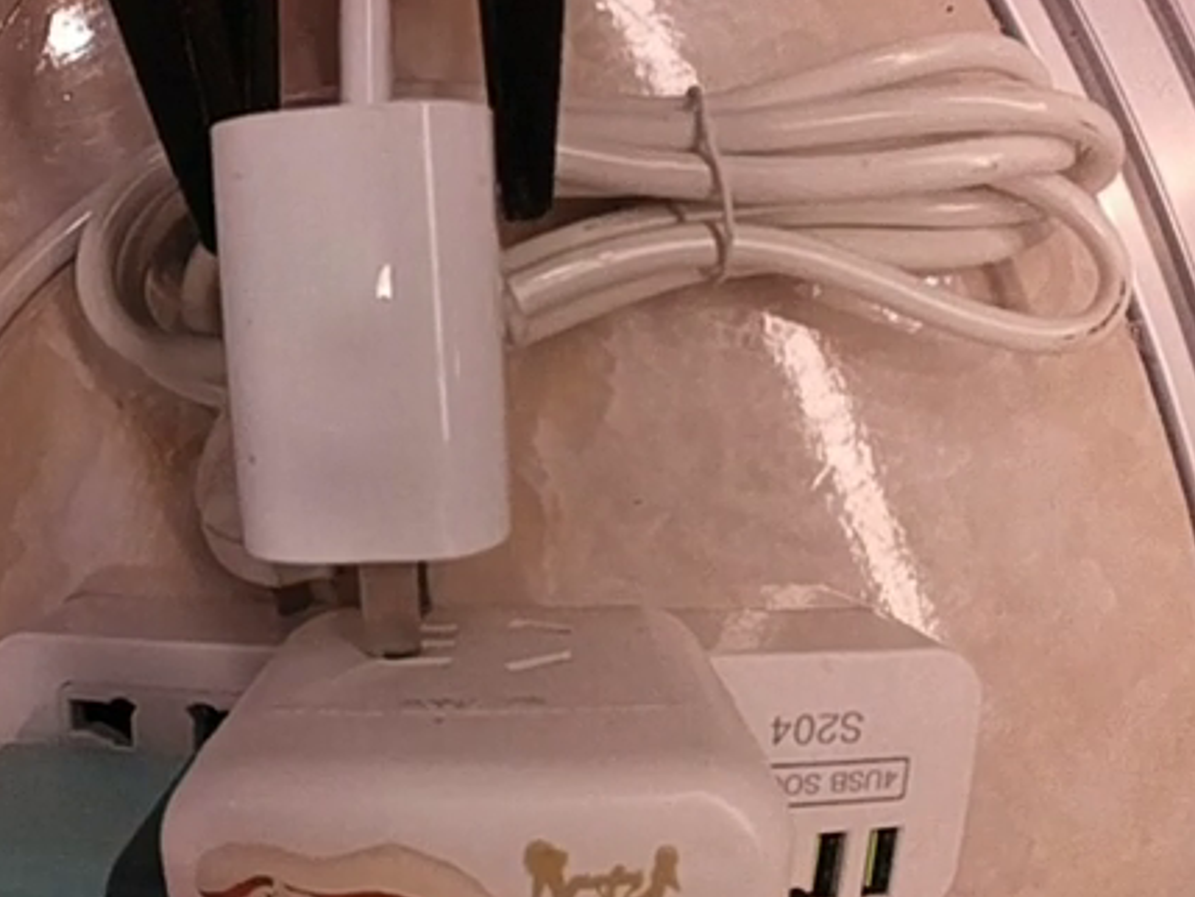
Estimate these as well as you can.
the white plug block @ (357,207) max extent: 0.041 meters.
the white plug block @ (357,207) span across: 0.025 meters.
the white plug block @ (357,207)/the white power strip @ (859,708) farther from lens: The white power strip.
